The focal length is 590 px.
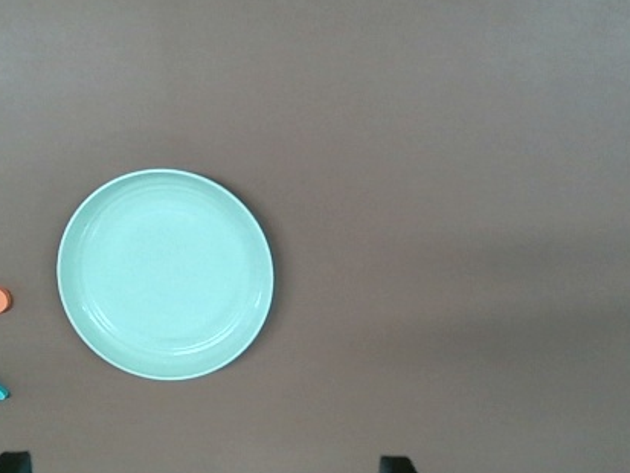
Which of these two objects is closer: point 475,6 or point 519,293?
point 475,6

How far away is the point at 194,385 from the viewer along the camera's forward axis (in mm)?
574

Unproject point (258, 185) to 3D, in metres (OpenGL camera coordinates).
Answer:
(-0.053, 0.047, -0.543)

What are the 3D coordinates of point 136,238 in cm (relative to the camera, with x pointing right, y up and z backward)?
(-16.6, -0.2, -53.7)

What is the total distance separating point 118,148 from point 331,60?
20.8cm

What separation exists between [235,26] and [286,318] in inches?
10.64

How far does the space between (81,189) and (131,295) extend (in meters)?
0.109

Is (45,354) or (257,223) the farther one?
(45,354)

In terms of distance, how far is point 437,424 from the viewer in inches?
23.54

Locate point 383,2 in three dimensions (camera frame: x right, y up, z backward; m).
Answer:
(0.058, 0.202, -0.523)

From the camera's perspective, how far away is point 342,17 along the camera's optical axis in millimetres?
522

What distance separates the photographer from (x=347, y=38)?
1.726ft

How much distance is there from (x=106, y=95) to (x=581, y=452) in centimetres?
57.8

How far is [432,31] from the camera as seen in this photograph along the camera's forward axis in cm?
53.0

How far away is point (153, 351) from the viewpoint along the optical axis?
1.814 ft

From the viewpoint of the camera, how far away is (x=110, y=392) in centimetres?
57.0

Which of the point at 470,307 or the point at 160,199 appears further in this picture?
the point at 470,307

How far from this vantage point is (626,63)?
1.796 ft

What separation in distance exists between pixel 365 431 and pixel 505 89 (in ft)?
1.144

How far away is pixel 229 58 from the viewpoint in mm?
522

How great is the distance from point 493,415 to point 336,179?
0.930ft
